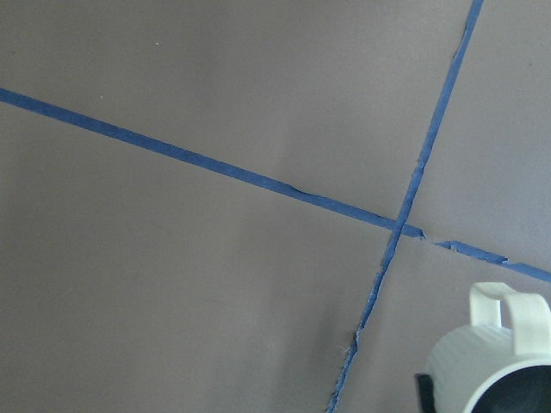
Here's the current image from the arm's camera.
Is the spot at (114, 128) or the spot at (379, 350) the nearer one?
the spot at (114, 128)
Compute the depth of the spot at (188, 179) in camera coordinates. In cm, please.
34.1 cm
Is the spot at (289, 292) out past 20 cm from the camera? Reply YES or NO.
YES
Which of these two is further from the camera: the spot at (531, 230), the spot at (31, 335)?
the spot at (531, 230)
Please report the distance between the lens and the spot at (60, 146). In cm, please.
32.2 cm
